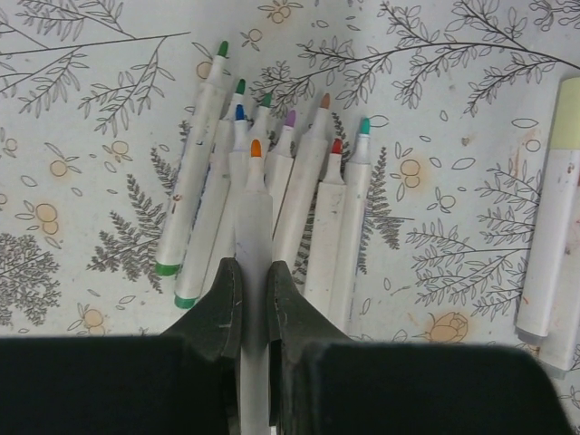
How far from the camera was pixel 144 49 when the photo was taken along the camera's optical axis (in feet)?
0.589

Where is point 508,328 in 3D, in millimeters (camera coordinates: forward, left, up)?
(202, -108, -55)

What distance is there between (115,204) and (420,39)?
0.536 ft

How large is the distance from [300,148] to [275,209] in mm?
30

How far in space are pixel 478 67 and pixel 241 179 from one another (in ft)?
0.389

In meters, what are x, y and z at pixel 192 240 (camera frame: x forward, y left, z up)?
(0.183, 0.046, -0.011)

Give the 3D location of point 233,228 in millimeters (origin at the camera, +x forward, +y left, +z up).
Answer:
(181, 27, -5)

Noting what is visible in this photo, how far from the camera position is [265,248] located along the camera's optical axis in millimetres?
136

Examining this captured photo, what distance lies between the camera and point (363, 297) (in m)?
0.199

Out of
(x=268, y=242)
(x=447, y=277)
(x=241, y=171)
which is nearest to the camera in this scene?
(x=268, y=242)

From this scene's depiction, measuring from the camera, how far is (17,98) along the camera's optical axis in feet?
0.596

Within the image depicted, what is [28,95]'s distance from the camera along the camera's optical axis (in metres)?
0.182

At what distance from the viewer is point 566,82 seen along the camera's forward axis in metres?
0.182

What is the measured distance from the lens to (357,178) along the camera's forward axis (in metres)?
0.182

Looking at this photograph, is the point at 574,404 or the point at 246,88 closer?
the point at 246,88

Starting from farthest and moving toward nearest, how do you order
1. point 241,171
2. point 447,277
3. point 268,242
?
point 447,277
point 241,171
point 268,242

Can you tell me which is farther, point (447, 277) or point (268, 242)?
point (447, 277)

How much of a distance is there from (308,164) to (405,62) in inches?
2.51

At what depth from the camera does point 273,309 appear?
0.095 meters

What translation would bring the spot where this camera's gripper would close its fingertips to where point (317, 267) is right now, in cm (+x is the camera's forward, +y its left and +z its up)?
(3.5, -2.5, -0.3)

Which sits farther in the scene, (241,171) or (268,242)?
(241,171)

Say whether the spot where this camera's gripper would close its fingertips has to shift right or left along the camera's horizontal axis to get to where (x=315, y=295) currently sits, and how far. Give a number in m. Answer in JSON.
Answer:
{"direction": "right", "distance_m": 0.024}

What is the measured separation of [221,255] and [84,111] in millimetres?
97

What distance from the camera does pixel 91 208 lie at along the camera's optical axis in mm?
190

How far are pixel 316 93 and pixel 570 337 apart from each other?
16.9 centimetres

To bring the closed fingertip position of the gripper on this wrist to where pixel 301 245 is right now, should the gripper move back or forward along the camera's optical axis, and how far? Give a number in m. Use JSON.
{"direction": "forward", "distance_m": 0.044}

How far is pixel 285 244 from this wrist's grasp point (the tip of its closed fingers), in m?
0.035
